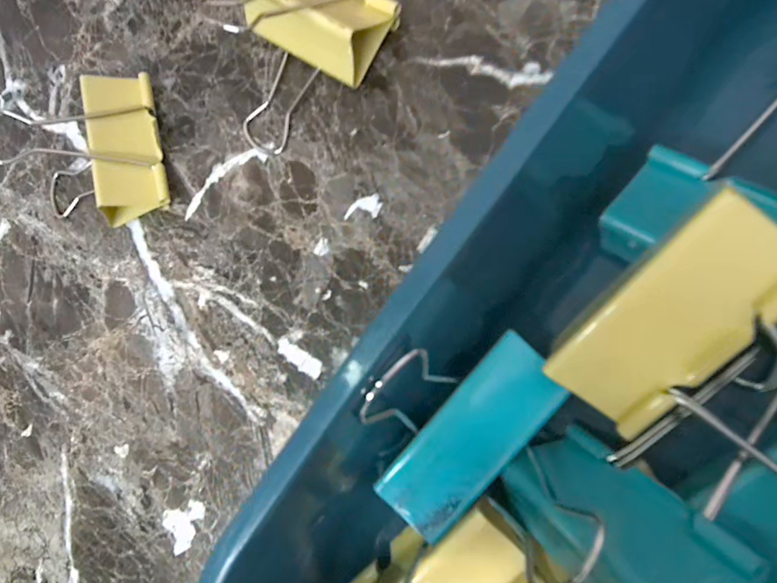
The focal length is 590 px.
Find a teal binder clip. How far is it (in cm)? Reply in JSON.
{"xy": [676, 574], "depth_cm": 11.2}
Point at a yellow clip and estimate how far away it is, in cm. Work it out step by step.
Pixel: (729, 272)
Opposite edges: (637, 263), (726, 363)
Apparent size = sqrt((726 - 637)^2 + (363 - 263)^2) = 134 px
Actual size ≈ 2.7 cm
Distance = focal length * actual size / apparent size = 590 * 2.7 / 134 = 11.9 cm
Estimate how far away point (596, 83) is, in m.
0.11
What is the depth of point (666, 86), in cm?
13.6
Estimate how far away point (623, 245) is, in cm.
15.1
